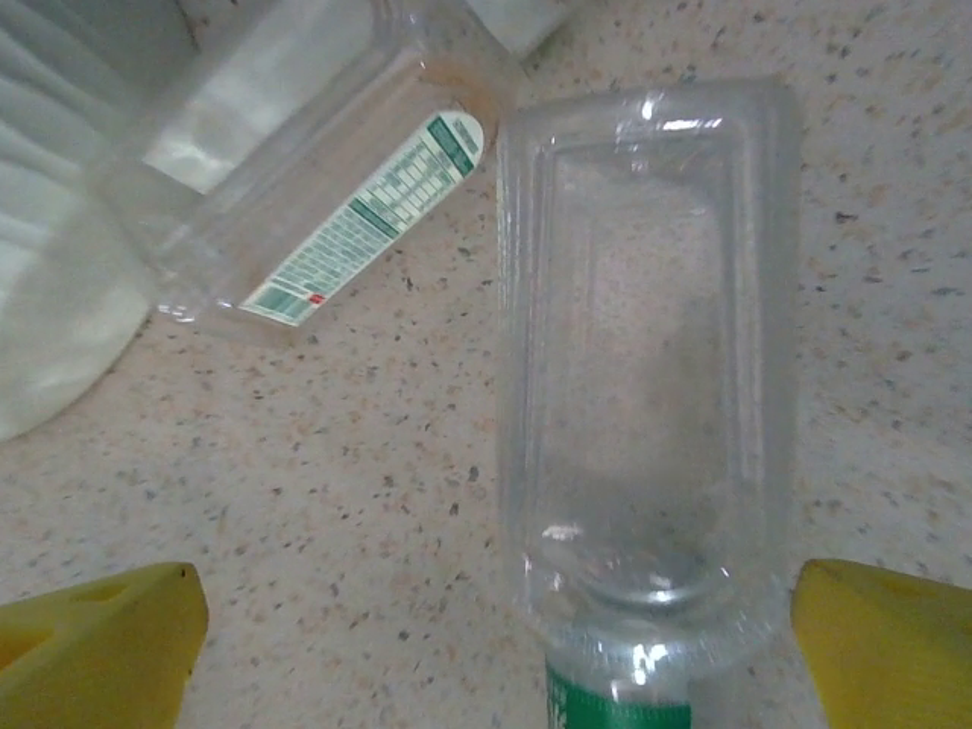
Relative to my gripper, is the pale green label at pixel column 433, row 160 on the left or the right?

left

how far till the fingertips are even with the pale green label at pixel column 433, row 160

0.094 metres

